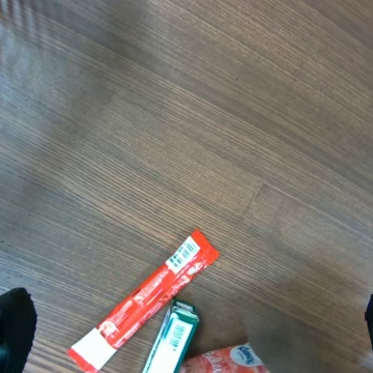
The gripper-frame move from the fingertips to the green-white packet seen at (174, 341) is 23 mm left, 167 mm down and 124 mm forward.
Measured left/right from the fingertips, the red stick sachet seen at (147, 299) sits 49 mm left.
